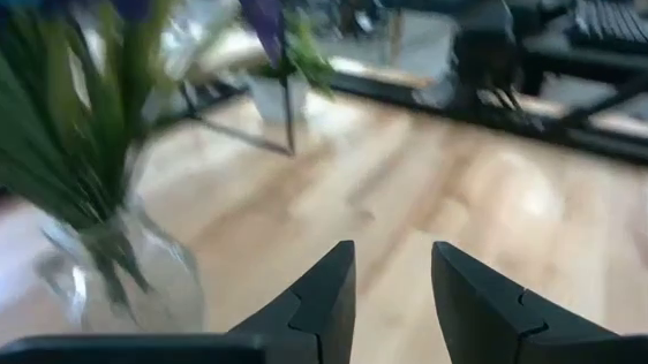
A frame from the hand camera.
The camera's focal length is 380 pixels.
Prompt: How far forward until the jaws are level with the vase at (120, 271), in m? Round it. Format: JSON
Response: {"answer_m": 0.07}

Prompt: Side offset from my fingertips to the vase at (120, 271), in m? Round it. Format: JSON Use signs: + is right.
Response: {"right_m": -0.14}

